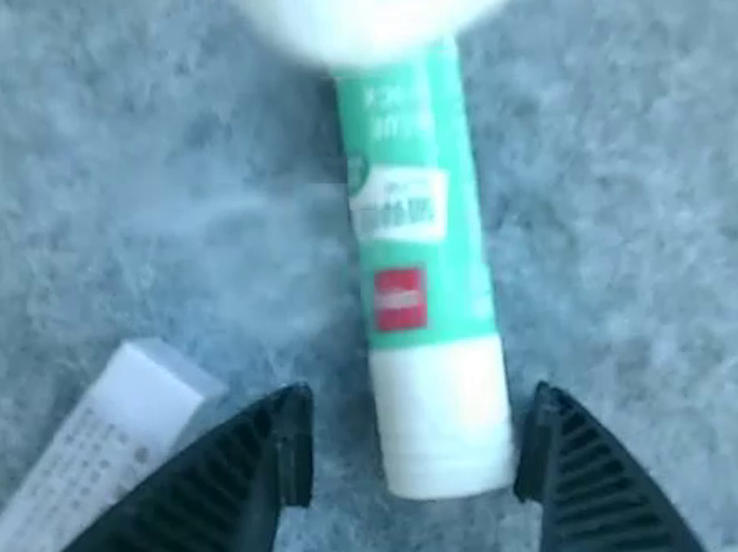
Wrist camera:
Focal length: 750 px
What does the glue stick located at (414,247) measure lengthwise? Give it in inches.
2.9in, roughly.

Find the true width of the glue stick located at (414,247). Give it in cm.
Maybe 2.1cm.

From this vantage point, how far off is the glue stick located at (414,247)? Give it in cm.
It's 12.6cm away.

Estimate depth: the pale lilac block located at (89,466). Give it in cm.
12.6cm.

